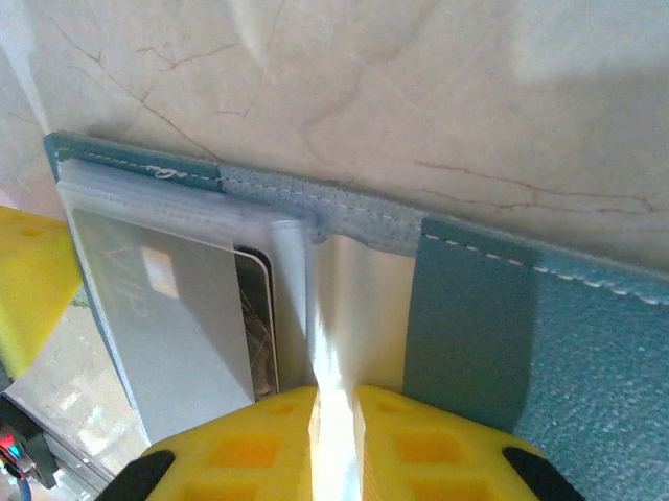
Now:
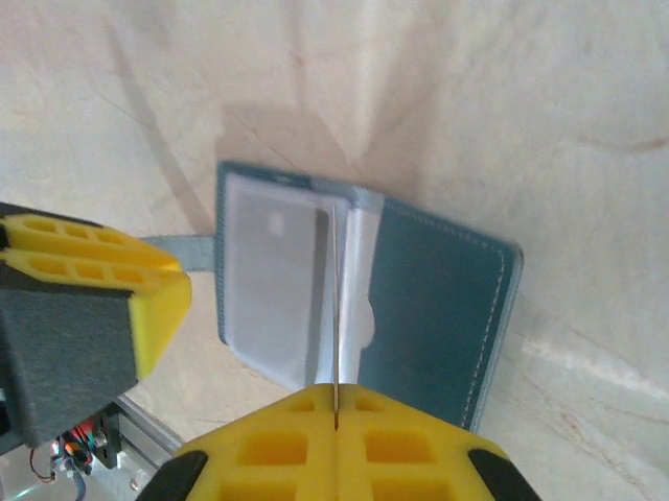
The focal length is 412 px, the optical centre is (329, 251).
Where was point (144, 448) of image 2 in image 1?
[79, 471]
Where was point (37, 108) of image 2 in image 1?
out of view
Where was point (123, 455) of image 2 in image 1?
[62, 474]
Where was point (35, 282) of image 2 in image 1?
out of view
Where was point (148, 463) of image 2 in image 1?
[89, 486]
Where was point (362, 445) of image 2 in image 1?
on the gripper
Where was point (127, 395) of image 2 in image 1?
[44, 417]
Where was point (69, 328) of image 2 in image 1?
out of view
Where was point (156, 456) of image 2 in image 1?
[96, 483]
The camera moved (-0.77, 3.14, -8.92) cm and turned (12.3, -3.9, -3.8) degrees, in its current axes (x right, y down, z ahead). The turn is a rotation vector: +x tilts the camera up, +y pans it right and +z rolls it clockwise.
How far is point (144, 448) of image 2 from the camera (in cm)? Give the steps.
Match in image 1: (79, 471)
Lens distortion: small
Without the rotation = (79, 471) rotated by (-12.3, 3.9, 3.8) degrees = (64, 569)
Parallax in y = 569 - 448 = 121 px
Pixels from centre = 569 - 251 = 318 px
Depth = (focal length * move down - pixels from centre * move ahead) / parallax = (412 * 3.14 - 318 * (-8.92)) / 121 = (1293.68 - (-2836.56)) / 121 = 4130.24 / 121 = 34.1 cm
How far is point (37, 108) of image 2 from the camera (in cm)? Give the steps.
Match in image 1: out of view, so can't triangulate
Depth ≈ 31.5 cm
